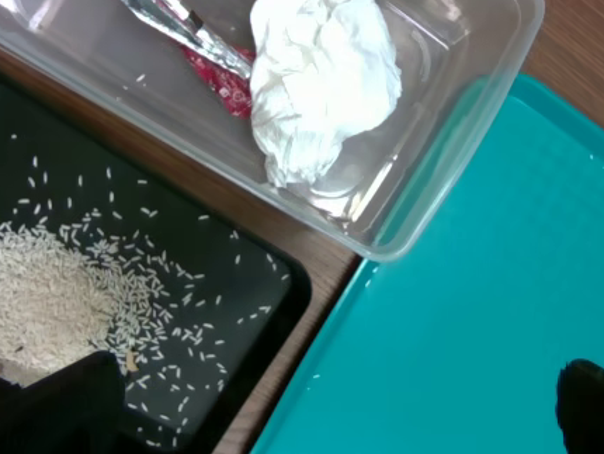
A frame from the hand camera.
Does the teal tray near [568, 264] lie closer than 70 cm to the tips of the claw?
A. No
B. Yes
B.
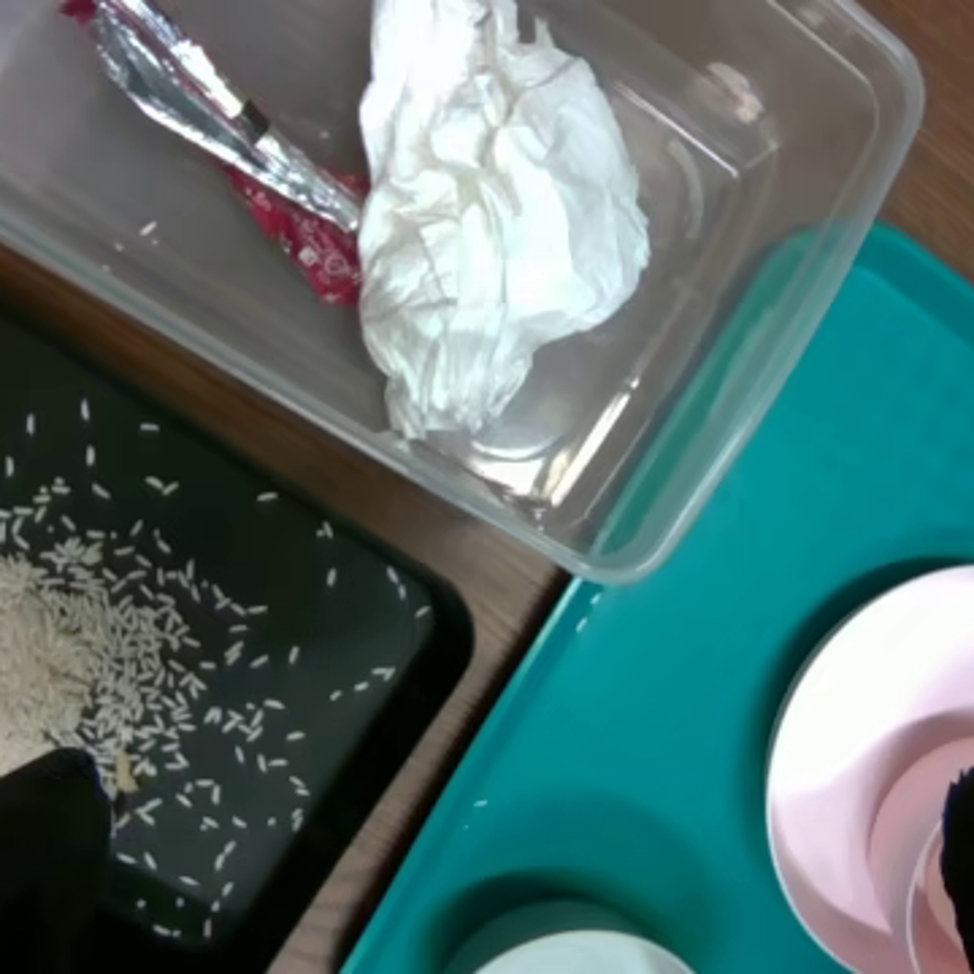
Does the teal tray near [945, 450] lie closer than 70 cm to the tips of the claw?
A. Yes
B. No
A.
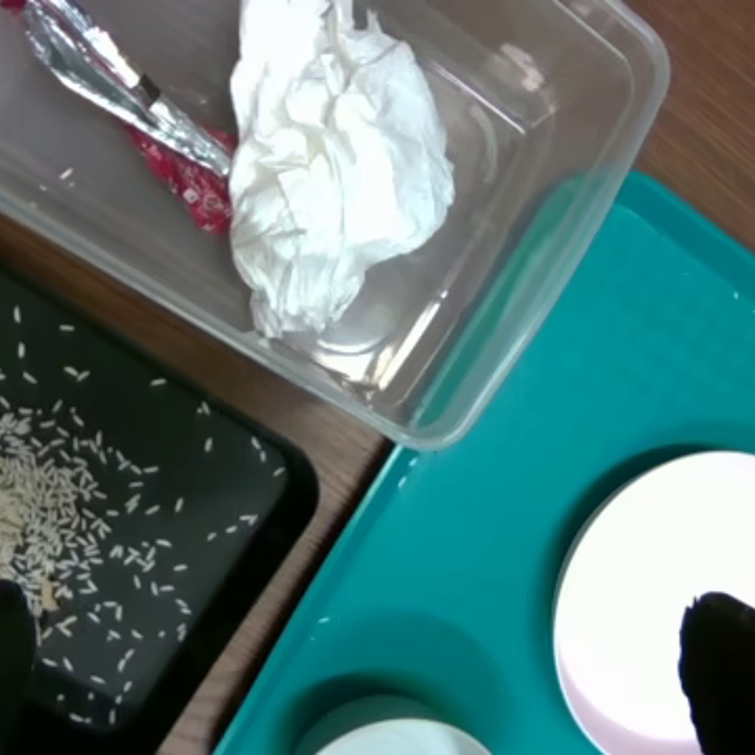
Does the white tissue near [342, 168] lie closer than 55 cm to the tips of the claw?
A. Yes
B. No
A.
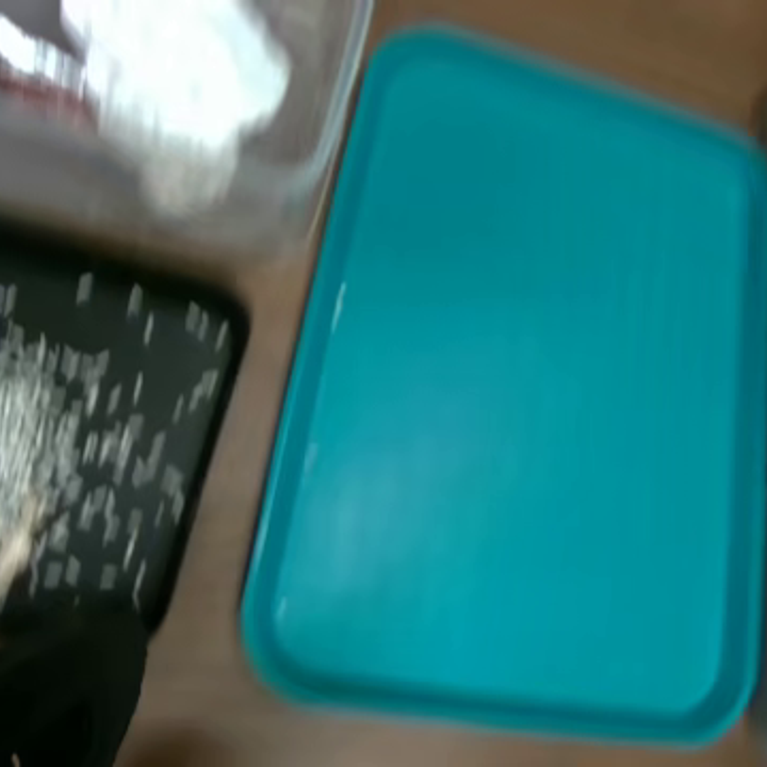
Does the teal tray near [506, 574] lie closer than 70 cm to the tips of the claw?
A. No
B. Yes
B.
